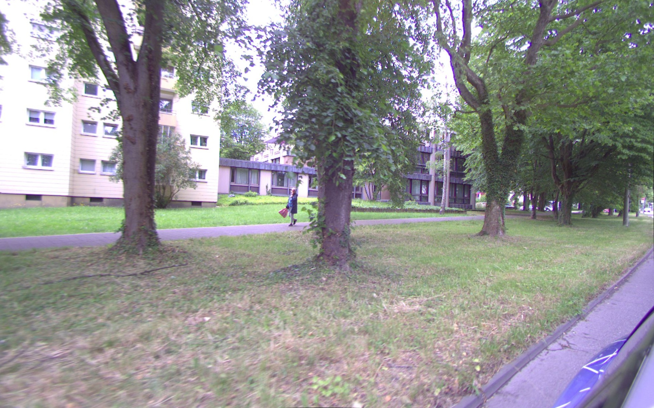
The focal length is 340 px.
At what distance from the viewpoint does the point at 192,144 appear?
26913mm

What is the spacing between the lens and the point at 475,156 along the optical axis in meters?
23.1

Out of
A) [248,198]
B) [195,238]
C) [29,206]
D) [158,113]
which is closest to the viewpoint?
[158,113]

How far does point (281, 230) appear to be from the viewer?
1343 cm

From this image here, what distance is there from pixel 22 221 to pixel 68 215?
258cm

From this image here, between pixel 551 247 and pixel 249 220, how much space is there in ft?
39.0

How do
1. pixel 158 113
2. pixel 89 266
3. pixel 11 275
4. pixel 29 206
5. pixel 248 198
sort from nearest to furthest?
pixel 11 275 < pixel 89 266 < pixel 158 113 < pixel 29 206 < pixel 248 198

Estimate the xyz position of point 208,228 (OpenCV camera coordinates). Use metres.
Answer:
(-4.33, 1.05, 12.82)

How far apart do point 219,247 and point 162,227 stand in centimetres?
474

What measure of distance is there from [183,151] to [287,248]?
16.0 m

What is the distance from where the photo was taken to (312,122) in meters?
4.89

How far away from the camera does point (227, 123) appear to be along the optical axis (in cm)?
1215

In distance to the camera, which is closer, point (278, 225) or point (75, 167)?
point (278, 225)

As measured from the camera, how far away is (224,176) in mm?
33099

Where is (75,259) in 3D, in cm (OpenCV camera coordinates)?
(-484, 111, 661)

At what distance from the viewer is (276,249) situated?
904 cm

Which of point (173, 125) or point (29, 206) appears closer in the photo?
point (29, 206)

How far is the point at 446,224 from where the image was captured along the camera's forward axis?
19050 millimetres

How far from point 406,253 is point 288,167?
5014 mm

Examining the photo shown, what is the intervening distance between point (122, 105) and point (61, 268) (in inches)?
122

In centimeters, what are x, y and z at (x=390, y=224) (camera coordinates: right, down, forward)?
(340, 120, 1699)

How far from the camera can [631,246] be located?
11.0 metres

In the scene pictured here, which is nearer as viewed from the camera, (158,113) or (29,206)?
(158,113)
